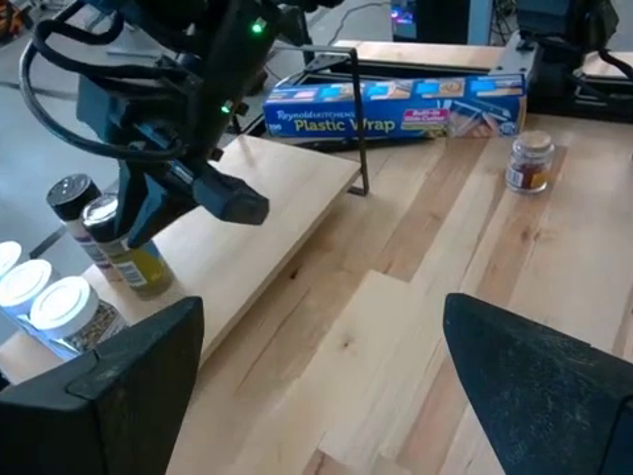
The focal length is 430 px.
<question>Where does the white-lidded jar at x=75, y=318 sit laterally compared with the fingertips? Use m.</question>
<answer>Laterally, the white-lidded jar at x=75, y=318 lies away from the gripper tips by 0.149 meters left.</answer>
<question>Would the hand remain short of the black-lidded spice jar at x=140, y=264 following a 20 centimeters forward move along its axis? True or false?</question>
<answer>true</answer>
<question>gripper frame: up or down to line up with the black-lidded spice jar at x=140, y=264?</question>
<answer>In the end effector's frame, pointing straight at the black-lidded spice jar at x=140, y=264 requires the gripper to move down.</answer>
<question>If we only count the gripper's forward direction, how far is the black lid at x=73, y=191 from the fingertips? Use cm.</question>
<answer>The approach depth from the fingertips to the black lid at x=73, y=191 is about 28.2 centimeters.</answer>
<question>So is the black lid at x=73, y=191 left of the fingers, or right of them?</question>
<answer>The black lid at x=73, y=191 is positioned to the gripper's left.</answer>
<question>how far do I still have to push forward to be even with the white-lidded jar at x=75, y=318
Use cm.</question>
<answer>The approach depth from the fingertips to the white-lidded jar at x=75, y=318 is about 15.6 centimeters.</answer>
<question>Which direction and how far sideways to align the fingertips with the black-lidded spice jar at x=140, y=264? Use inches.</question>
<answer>Compared with the fingertips, the black-lidded spice jar at x=140, y=264 sits off to the side by 5.5 inches left.</answer>
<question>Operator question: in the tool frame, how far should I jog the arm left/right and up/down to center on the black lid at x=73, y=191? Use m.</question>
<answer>To line the gripper up with the black lid at x=73, y=191 in its own frame, it should move 0.199 meters left and 0.035 meters down.</answer>
